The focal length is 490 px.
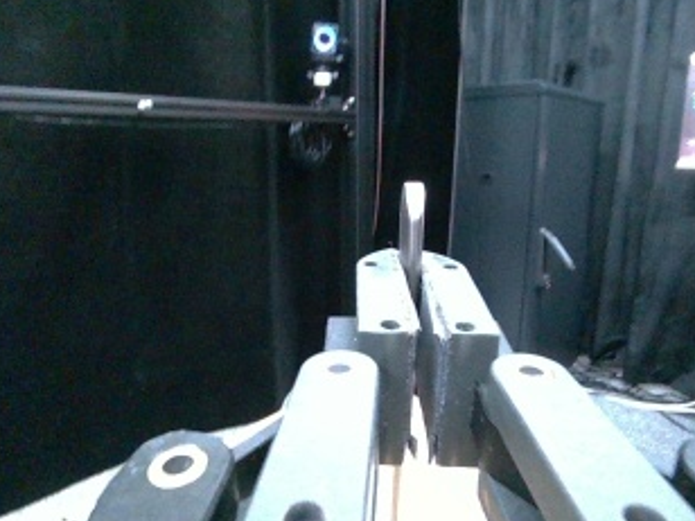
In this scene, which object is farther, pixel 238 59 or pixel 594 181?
pixel 594 181

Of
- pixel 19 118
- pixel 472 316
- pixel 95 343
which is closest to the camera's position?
pixel 472 316

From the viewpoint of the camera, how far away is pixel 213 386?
1.418 m

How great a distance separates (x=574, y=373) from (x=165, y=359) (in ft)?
5.281

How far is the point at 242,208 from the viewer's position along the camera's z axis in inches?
55.28

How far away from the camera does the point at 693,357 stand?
176.2cm

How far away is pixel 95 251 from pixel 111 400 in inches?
14.54

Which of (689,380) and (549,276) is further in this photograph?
(689,380)

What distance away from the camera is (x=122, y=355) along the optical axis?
47.87 inches

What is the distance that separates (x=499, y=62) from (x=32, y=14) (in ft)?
5.680

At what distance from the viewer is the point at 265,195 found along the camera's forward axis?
1455 millimetres

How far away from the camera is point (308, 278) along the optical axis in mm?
1625

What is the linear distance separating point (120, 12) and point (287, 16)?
19.11 inches

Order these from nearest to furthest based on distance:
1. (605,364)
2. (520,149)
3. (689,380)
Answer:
(520,149), (689,380), (605,364)

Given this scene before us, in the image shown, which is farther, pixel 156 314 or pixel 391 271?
pixel 156 314

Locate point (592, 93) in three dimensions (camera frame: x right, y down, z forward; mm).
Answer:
(960, -654, 1876)

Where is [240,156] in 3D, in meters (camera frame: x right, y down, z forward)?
(-0.296, -0.288, 1.372)

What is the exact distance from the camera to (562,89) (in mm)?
1529

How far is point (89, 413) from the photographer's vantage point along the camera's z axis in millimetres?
1177

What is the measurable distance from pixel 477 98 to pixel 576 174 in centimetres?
48.1

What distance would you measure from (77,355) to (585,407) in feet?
4.170

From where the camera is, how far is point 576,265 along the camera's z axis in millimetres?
1836

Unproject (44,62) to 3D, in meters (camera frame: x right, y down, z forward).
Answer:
(-0.612, -0.402, 1.006)
